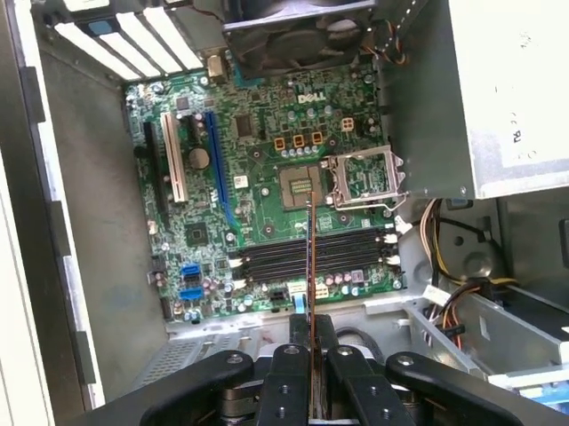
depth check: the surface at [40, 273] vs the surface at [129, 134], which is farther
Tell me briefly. Probably the surface at [129, 134].
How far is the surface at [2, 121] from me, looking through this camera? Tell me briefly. Its depth is about 18.9 centimetres.
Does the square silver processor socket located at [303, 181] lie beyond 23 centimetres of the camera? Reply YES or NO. YES
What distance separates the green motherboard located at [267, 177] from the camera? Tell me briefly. I'd say 34.6 centimetres.
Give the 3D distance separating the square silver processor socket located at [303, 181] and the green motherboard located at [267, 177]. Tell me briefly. Roughly 3.6 centimetres.
